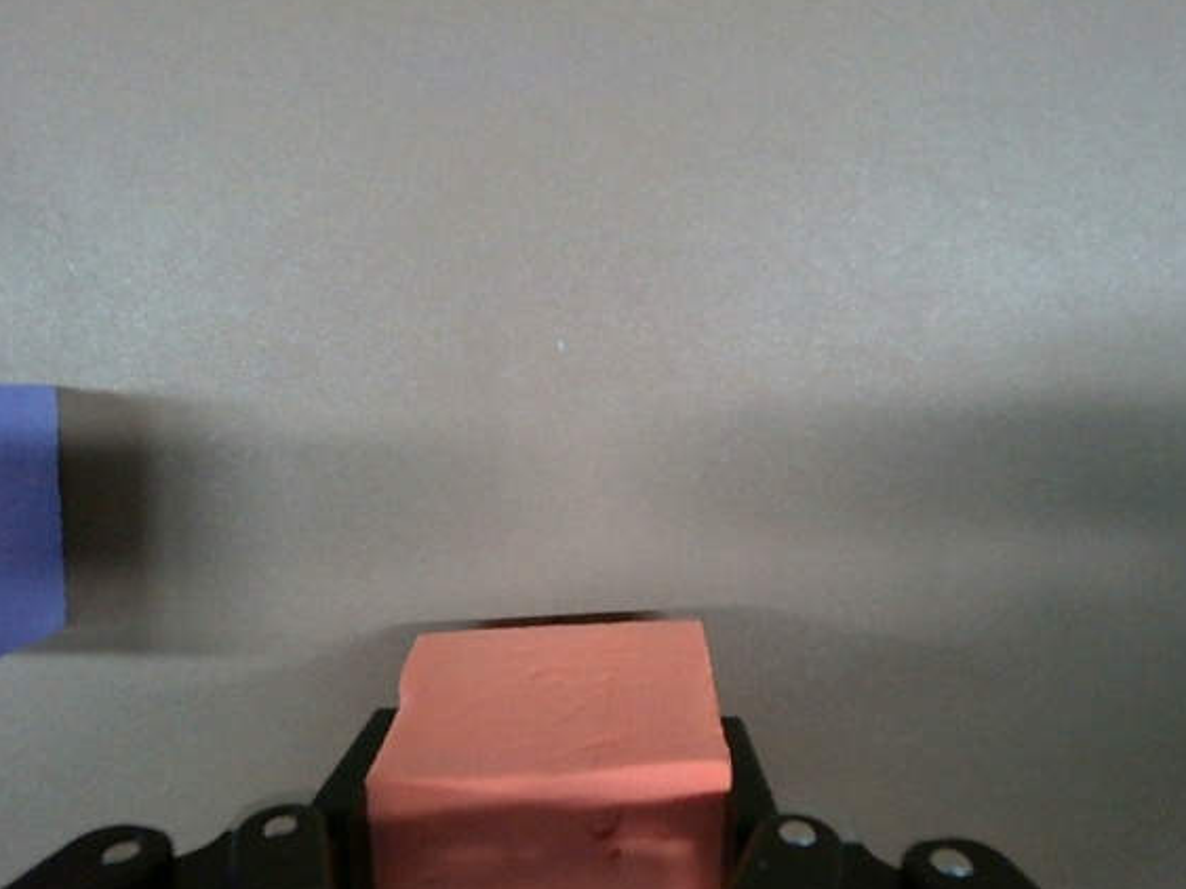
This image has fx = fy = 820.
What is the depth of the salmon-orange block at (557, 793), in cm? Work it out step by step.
Real size ≈ 5.5 cm
Edges: (365, 793), (729, 793)
Apparent size = 729 - 365 = 364 px
Depth = focal length × real size / apparent size = 820 × 5.5 / 364 = 12.4 cm
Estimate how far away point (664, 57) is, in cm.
18.3
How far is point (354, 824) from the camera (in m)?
0.123
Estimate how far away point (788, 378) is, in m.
0.192
